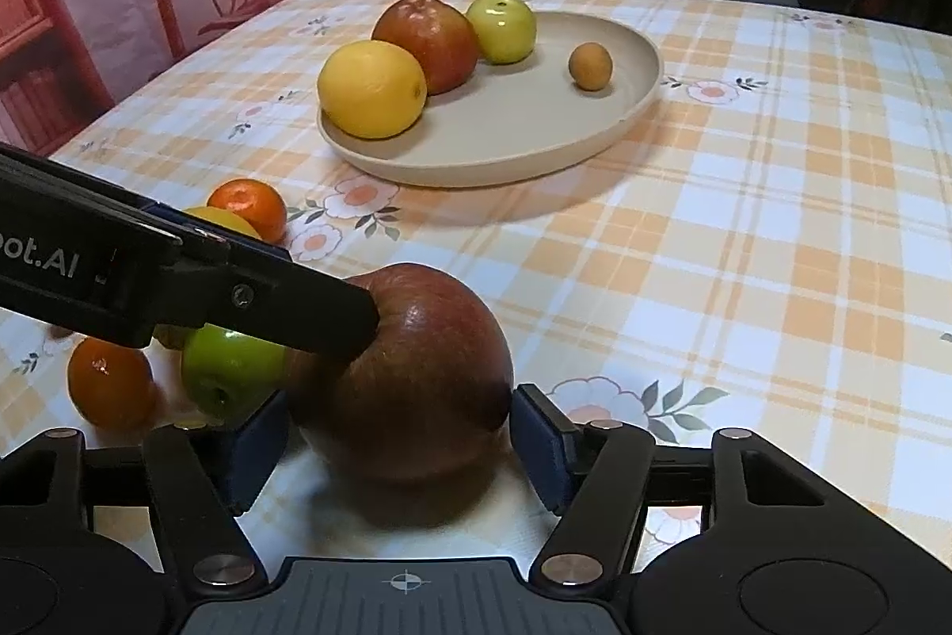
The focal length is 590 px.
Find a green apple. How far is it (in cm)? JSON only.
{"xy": [503, 23], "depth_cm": 34.6}
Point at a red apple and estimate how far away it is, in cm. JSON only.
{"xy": [419, 406], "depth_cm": 12.8}
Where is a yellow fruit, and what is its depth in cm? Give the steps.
Pixel: (371, 88)
Edges: (317, 89), (426, 89)
Size in the image = 426 - 317 = 109 px
Physical size ≈ 6.0 cm
Depth = focal length * physical size / size in the image = 590 * 6.0 / 109 = 32.5 cm
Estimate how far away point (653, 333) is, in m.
0.190
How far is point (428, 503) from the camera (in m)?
0.167
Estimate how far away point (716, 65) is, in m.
0.320
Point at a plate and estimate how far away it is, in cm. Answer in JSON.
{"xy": [520, 120], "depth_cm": 31.1}
